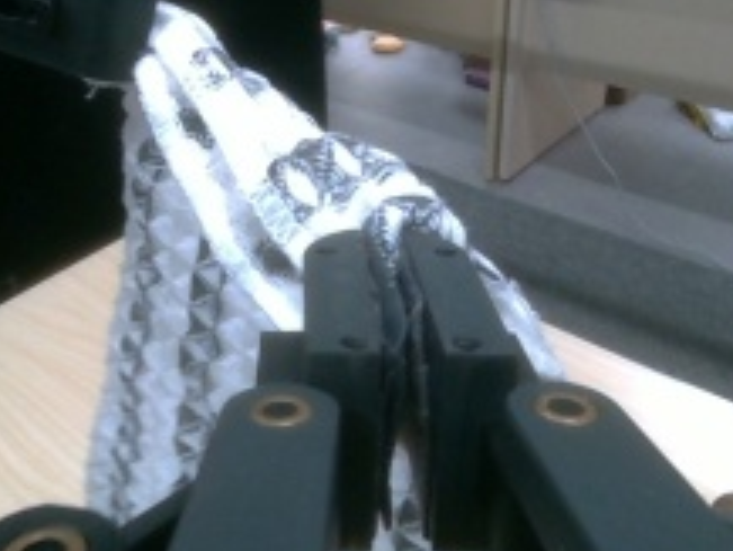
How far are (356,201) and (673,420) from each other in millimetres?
434

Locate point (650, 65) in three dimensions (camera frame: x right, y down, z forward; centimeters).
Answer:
(60.1, -44.8, 159.2)

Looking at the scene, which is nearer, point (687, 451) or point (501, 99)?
point (687, 451)

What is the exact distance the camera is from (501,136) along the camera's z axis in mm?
1854

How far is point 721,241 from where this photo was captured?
1.717 meters

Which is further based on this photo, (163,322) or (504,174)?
(504,174)

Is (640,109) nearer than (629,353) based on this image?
No

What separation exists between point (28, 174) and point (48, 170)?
40mm

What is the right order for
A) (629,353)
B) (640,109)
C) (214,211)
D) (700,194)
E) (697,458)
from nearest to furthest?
(214,211) → (697,458) → (629,353) → (700,194) → (640,109)

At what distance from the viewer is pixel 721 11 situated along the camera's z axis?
144.3cm

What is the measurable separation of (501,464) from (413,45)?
9.222 feet

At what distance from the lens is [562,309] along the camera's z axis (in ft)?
5.113

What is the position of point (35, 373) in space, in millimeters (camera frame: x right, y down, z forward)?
(-251, 74, 541)

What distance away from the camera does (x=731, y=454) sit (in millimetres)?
472

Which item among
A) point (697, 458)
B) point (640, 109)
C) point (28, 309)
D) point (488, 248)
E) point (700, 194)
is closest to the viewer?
point (697, 458)

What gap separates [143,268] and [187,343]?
0.059 feet

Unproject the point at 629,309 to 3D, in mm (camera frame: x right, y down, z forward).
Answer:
(533, 67, 1548)

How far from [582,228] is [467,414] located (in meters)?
1.774

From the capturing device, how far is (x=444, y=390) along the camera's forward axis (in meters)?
0.075

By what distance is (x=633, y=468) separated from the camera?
0.206ft

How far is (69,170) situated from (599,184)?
1302 millimetres

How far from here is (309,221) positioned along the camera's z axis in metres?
0.122

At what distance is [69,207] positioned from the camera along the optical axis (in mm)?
1295
